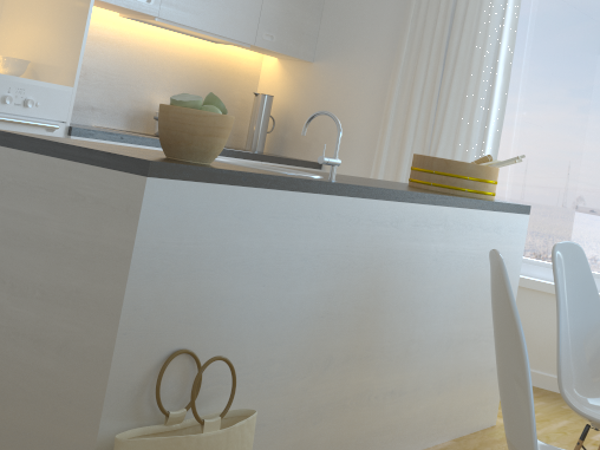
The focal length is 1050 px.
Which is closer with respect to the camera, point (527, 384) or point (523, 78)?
point (527, 384)

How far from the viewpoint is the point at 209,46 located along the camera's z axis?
6.24 meters

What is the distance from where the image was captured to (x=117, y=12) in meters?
5.42

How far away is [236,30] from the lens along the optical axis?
5800 mm

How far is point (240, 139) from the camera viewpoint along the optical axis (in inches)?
262

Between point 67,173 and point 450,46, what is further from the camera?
point 450,46

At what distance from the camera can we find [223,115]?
283cm

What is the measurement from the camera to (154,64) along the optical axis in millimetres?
5897

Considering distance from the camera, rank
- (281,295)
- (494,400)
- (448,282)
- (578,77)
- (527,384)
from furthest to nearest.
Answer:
(578,77)
(494,400)
(448,282)
(281,295)
(527,384)

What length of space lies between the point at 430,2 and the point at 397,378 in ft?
9.29

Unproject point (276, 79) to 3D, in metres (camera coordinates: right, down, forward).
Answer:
(-0.15, -0.91, 6.60)

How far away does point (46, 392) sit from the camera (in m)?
2.70

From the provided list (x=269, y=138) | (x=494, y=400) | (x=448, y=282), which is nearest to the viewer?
(x=448, y=282)

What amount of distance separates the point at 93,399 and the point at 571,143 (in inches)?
144

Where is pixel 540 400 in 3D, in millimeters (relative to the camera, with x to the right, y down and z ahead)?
(1186, 865, 5228)

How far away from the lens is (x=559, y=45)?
563 centimetres

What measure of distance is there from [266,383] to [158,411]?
17.4 inches

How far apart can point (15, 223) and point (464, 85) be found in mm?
3474

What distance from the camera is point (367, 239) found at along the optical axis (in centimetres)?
344

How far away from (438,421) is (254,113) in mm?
2810

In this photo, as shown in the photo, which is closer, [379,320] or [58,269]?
[58,269]

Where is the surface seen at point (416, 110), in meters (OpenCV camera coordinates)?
(0.66, -0.65, 5.93)

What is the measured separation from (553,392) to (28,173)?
11.5 feet
